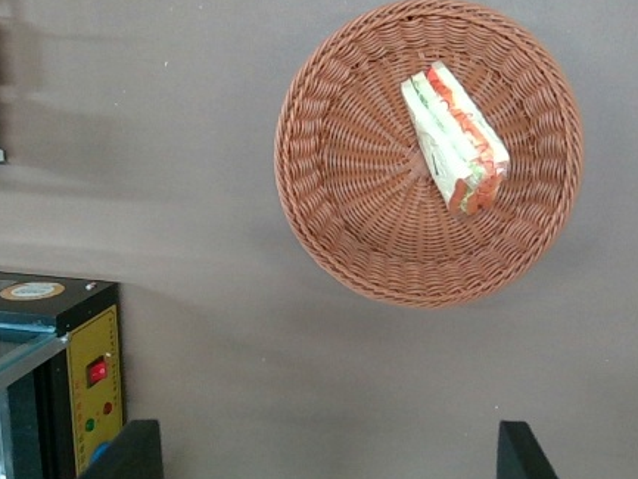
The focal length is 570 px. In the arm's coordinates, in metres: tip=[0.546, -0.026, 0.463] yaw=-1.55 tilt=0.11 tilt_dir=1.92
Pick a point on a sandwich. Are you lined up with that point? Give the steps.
Sandwich: at (457, 158)
Going straight down, the gripper lands at: (405, 210)
Error right in the picture ≈ 0.049 m
Error up in the picture ≈ 0.059 m
Picture right, in the arm's axes = (cos(yaw), sin(yaw)) = (cos(-1.55), sin(-1.55)) = (0.021, -1.000)
Picture up, in the arm's axes = (-sin(yaw), cos(yaw)) = (1.000, 0.021)
Move = error right × picture right + error up × picture up = 0.049 × (0.021, -1.000) + 0.059 × (1.000, 0.021) = (0.060, -0.048) m
Goal = tip + move = (0.546, -0.026) + (0.060, -0.048) = (0.606, -0.074) m
Distance to move = √(0.060² + (-0.048)²) = 0.077 m
Lined up (within 0.02 m)? 0.077 ≥ 0.02, so no
